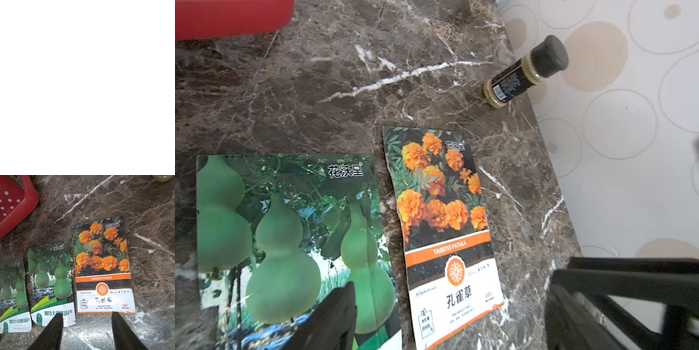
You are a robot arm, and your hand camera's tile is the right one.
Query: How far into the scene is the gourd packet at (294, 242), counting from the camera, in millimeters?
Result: Approximately 177 mm
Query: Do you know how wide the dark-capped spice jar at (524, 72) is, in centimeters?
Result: Approximately 3.5 cm
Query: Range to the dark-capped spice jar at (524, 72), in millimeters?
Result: Approximately 332 mm
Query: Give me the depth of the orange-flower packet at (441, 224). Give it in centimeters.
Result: Approximately 26.4 cm
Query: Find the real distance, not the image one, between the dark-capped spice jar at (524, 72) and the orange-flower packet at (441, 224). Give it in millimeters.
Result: Approximately 193 mm
